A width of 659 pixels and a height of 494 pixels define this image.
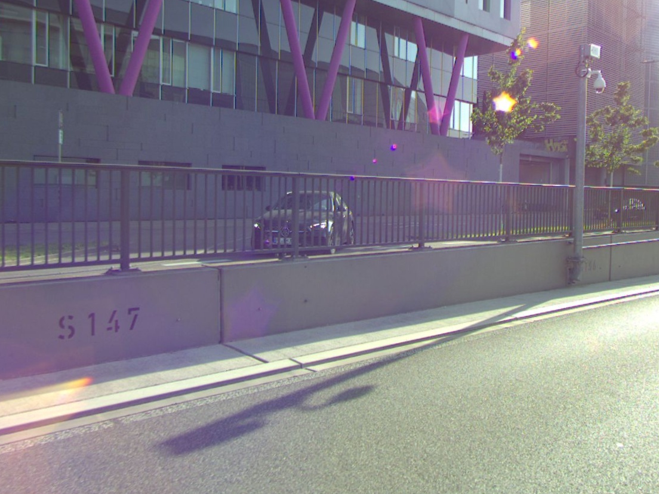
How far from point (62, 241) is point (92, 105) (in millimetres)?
8705

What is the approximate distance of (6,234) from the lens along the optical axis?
16.5m

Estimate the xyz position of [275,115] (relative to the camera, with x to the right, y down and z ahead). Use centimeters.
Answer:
(-264, -616, 2831)

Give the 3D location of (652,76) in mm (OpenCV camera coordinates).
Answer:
(32211, -16555, 59875)

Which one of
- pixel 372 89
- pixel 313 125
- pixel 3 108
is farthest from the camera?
pixel 372 89

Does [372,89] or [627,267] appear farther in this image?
[372,89]

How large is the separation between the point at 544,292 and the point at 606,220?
3939 mm

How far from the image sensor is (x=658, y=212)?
50.0 ft

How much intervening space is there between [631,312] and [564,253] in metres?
2.66

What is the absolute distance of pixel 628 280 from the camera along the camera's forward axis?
12.8m

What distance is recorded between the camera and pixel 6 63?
21.1 meters

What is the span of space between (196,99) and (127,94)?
14.4 ft

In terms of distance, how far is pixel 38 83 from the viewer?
68.2 feet

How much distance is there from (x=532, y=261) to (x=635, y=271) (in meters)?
4.77

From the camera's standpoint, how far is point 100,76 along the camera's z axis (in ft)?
73.6

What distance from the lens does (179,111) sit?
24705mm

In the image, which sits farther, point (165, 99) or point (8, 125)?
point (165, 99)

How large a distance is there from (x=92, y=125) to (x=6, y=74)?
347 cm

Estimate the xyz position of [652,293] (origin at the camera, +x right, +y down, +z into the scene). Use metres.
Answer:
(5.84, 0.79, 11.13)

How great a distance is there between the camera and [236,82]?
2844 centimetres

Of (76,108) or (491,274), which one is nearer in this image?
(491,274)

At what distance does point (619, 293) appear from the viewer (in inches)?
434

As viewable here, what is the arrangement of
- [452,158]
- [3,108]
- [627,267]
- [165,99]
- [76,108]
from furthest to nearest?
[452,158] → [165,99] → [76,108] → [3,108] → [627,267]
